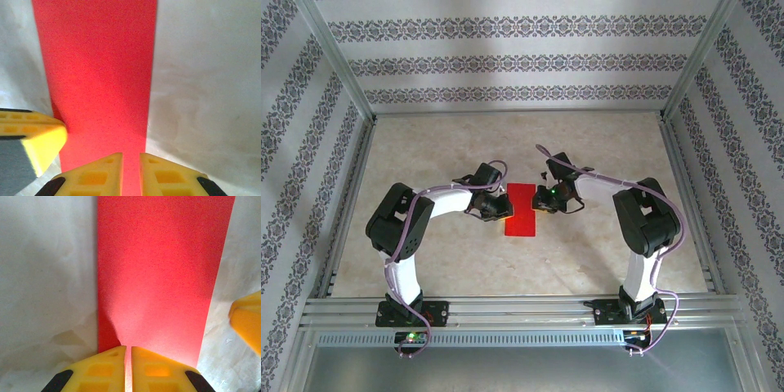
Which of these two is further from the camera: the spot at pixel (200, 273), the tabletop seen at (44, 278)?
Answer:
the spot at pixel (200, 273)
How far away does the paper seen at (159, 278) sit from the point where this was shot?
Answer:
about 0.092 m
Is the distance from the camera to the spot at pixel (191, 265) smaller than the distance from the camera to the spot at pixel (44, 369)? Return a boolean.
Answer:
false
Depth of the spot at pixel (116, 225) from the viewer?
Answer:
about 0.069 m
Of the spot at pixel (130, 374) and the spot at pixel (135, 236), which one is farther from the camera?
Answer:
the spot at pixel (130, 374)
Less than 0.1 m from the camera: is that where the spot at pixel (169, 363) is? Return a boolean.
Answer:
true
